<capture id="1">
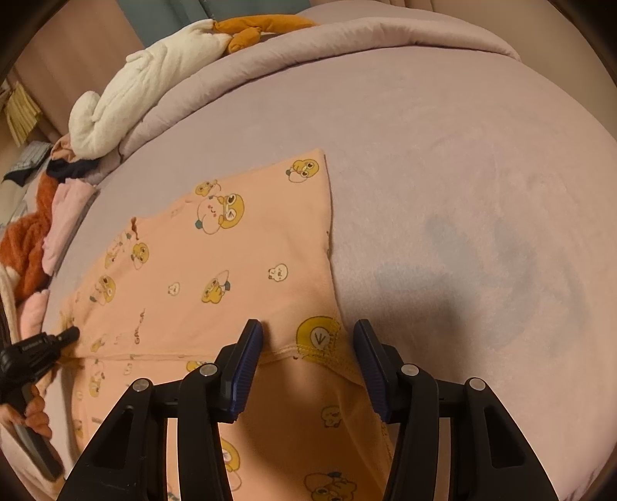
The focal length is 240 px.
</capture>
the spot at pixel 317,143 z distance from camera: 20.4 cm.
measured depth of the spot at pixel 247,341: 9.8 cm.
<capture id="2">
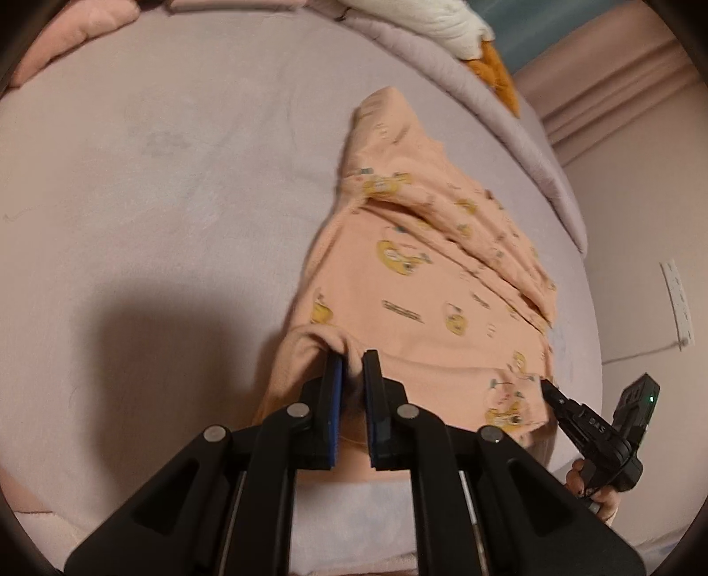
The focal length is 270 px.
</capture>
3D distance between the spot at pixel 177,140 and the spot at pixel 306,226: 10.8 cm.
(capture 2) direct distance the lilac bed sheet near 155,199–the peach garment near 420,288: 18.2 cm.
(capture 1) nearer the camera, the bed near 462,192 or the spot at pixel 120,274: The bed near 462,192.
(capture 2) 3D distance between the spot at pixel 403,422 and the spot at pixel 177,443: 9.8 cm.
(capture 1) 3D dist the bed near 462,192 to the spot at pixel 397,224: 5.9 cm.
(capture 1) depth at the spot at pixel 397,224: 14.1 cm.
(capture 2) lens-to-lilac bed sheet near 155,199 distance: 11.2 cm.
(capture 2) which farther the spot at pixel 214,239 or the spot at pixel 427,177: The spot at pixel 427,177.
